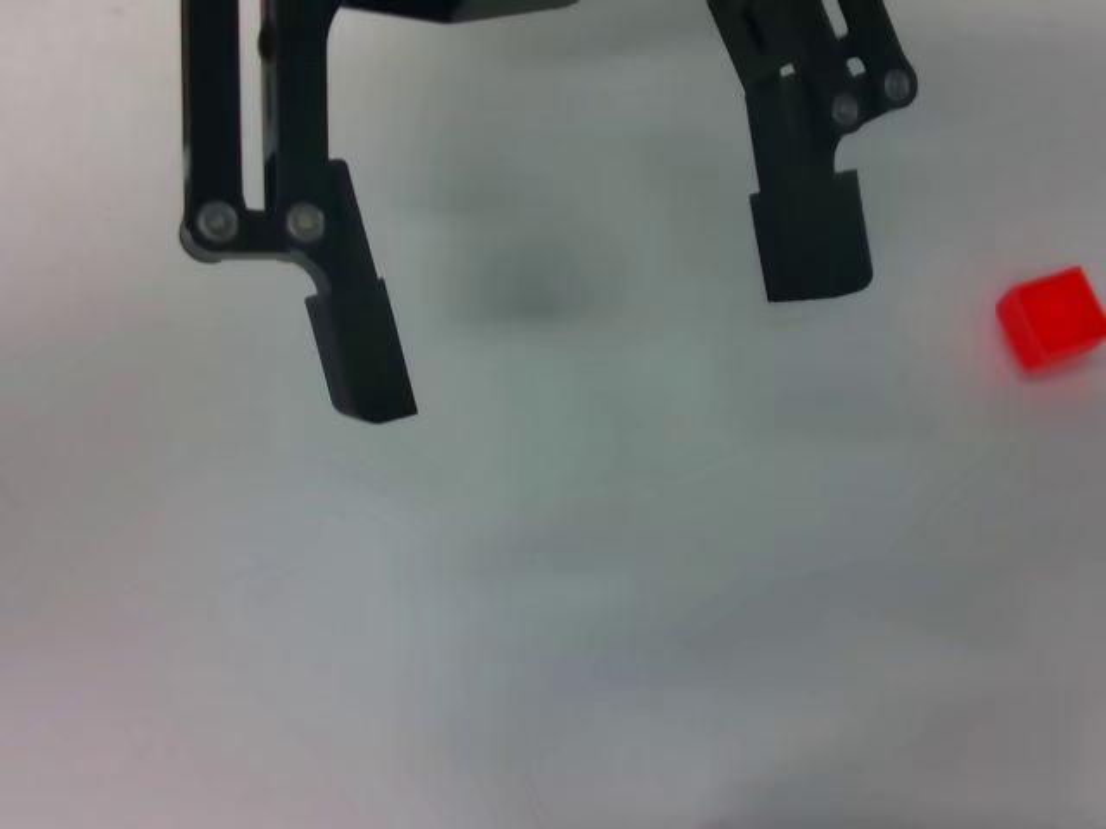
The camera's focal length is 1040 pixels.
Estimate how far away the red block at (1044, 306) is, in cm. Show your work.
Actual size ≈ 1.8 cm
Edge pixels: (1030, 279), (1070, 358)
Apparent size = √((1070 - 1030)² + (358 - 279)²) = 89 px
Depth = focal length × actual size / apparent size = 1040 × 1.8 / 89 = 21.0 cm
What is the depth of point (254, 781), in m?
0.20
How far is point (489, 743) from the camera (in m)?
0.20
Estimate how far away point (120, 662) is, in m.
0.20
